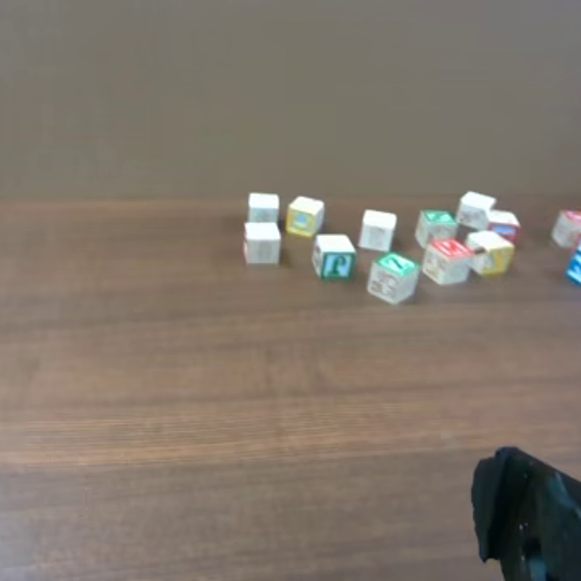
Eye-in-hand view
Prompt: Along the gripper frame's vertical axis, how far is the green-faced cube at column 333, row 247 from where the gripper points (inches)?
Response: down 3.9

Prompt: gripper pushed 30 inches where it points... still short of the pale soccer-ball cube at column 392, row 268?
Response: No.

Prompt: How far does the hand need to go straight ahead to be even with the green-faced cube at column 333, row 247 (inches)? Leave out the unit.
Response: 14.5

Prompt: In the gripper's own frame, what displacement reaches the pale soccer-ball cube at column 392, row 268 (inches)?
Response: right 5.2, down 4.0, forward 13.0

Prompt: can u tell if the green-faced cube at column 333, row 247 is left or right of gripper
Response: right

